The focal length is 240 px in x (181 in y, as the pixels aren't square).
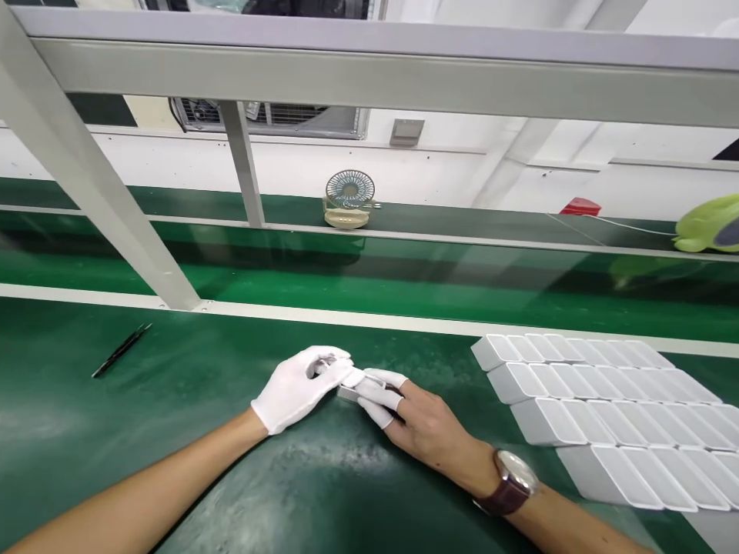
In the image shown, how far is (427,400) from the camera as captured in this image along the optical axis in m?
0.287

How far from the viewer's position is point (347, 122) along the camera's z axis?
5.842 ft

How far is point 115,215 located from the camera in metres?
0.241

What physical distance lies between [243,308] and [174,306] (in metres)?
0.124

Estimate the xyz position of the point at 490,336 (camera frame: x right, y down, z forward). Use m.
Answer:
(0.193, 0.128, 0.429)

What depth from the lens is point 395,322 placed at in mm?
495

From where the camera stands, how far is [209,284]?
0.486 meters

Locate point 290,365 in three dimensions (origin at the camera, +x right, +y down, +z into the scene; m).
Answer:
(-0.099, 0.147, 0.290)

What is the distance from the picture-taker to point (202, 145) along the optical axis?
5.918 ft

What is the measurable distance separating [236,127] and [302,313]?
1.877 ft

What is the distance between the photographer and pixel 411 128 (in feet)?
5.806

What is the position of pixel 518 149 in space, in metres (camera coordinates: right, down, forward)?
(0.977, -1.128, 1.816)

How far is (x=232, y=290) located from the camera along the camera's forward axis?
493 mm

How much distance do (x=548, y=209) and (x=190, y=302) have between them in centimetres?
269.2

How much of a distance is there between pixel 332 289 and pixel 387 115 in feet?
6.217

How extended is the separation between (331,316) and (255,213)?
1.677ft

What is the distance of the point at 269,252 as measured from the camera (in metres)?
0.874
